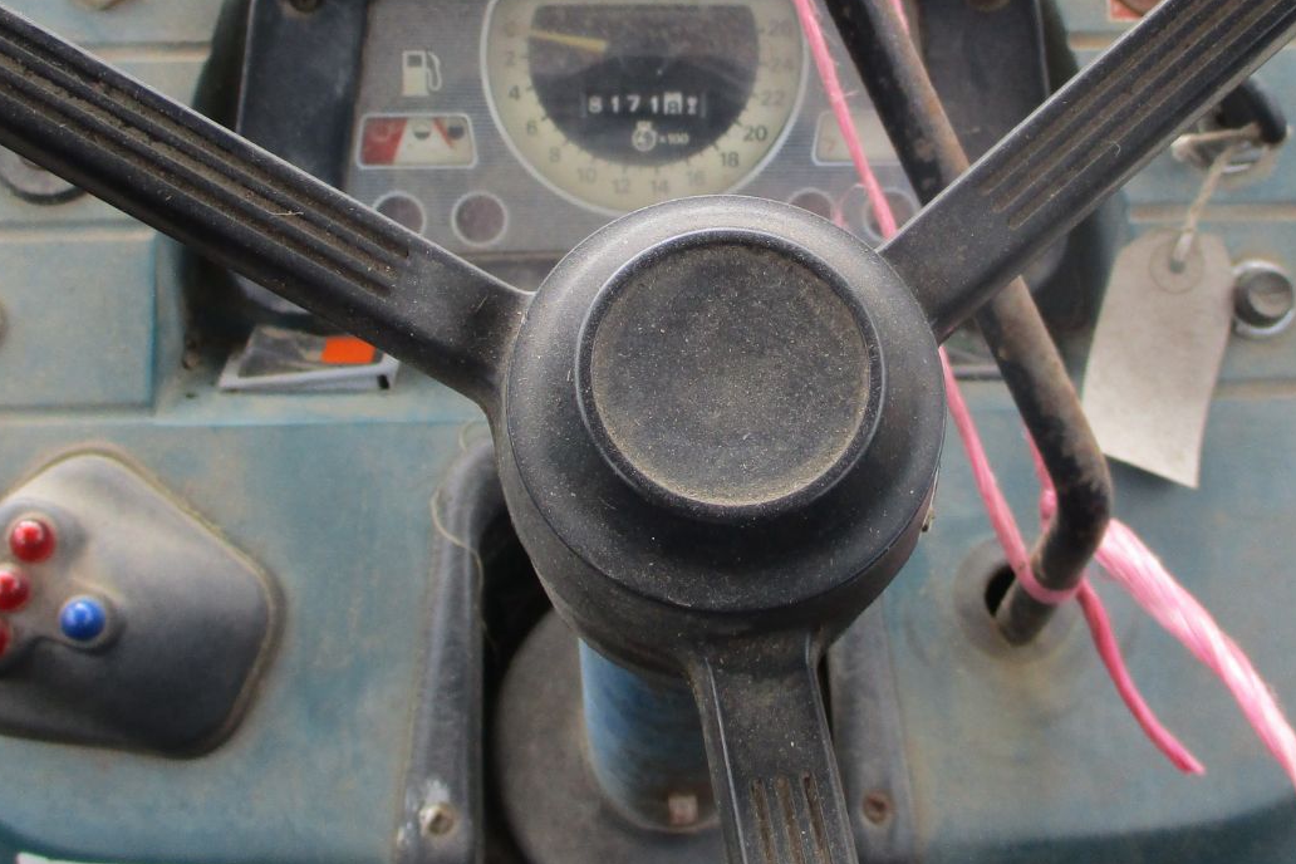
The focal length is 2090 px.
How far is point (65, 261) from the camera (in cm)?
63.1
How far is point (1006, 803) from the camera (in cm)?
57.4
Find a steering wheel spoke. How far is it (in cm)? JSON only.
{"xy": [15, 79], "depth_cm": 42.0}
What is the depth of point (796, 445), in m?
0.365
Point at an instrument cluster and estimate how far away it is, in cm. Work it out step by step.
Location: (603, 77)
Endpoints: (241, 92), (1037, 70)
Apparent size = √((1037 - 241)² + (92 - 70)²) = 796 px
Real size ≈ 25.5 cm
Depth = focal length · real size / apparent size = 2090 · 25.5 / 796 = 67.0 cm
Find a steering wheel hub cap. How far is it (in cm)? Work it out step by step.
Location: (718, 427)
Endpoints: (584, 634), (844, 234)
Apparent size = √((844 - 584)² + (634 - 234)²) = 477 px
Real size ≈ 8.4 cm
Depth = focal length · real size / apparent size = 2090 · 8.4 / 477 = 36.8 cm
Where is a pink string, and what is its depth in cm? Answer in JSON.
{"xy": [1117, 558], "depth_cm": 53.9}
